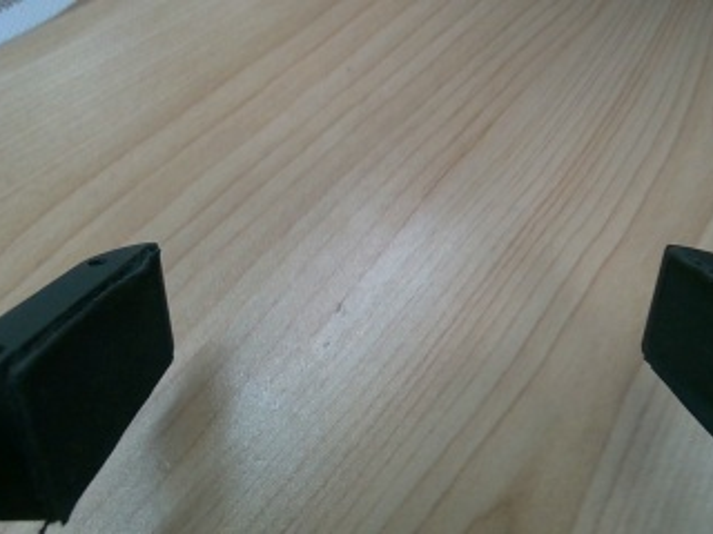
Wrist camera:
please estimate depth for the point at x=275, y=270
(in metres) roughly 0.123 m
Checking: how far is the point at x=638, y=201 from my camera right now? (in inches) roughly 5.4 in
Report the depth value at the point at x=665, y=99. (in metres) roughly 0.157 m
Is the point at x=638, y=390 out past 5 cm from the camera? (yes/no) yes
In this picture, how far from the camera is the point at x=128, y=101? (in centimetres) roughly 14.9 cm
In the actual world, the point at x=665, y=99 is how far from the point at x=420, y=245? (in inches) roughly 4.1 in
